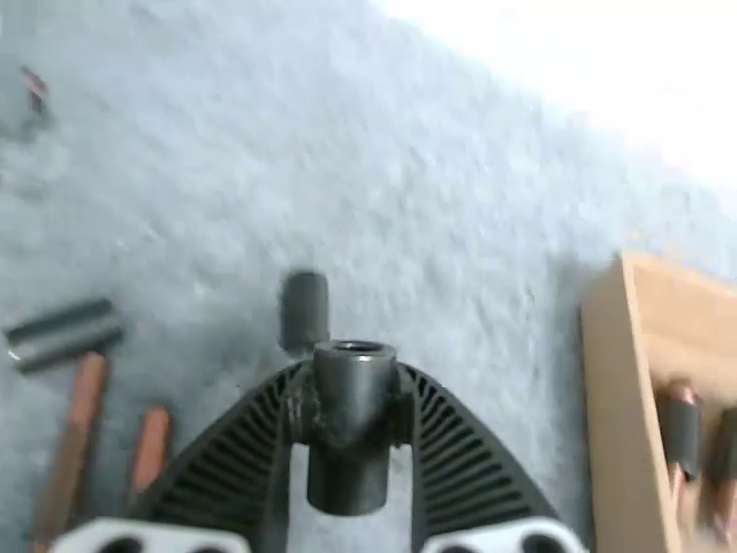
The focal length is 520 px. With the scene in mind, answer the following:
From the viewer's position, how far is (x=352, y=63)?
365 millimetres

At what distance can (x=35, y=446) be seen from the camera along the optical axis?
166mm

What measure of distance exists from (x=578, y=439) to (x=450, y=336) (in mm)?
70

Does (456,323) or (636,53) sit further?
(636,53)

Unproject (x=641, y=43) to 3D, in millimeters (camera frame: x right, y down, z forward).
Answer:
(186, -168, 373)

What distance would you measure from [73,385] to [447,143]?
0.251m

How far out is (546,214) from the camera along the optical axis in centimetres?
32.3

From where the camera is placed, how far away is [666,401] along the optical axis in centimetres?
24.1

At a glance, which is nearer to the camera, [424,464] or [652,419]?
[424,464]

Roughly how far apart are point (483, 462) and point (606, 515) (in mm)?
140

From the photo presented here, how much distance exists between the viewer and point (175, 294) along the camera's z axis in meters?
0.212

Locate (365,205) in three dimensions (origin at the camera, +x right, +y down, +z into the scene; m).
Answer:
(-0.009, -0.039, 0.279)

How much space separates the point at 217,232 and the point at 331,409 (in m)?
0.157

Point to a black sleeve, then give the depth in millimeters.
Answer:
[349, 421], 103 millimeters

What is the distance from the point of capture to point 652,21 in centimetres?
36.2

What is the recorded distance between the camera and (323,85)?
33.7 cm

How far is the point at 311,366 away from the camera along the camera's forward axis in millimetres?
113

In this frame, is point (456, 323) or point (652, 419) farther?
point (456, 323)
